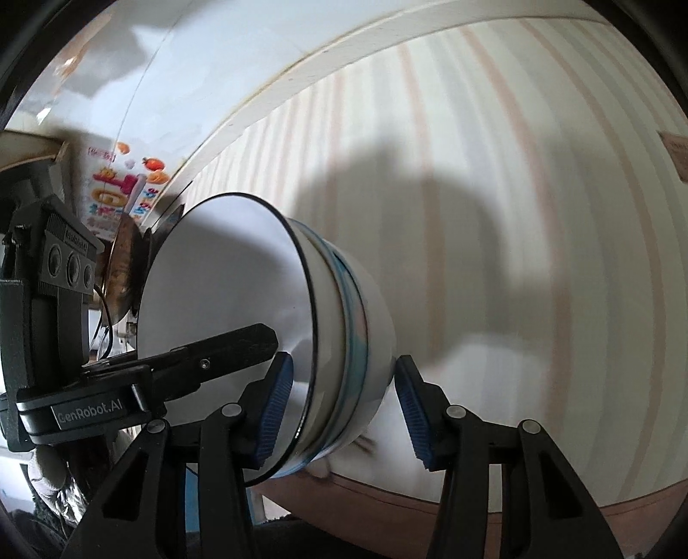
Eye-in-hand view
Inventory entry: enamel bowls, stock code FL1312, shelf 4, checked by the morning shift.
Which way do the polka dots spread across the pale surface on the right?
The pale surface has stripes on it, not polka dots.

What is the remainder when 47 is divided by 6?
The remainder is 5, because 6 times 7 is 42.

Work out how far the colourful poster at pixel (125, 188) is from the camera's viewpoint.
52.2 cm

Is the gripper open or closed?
Open, with dishware between its jaws.

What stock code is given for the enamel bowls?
The stock code for the enamel bowls is FL1312.

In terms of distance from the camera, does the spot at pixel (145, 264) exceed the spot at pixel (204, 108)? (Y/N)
Y

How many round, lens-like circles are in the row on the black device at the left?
There are three round circles in the row.

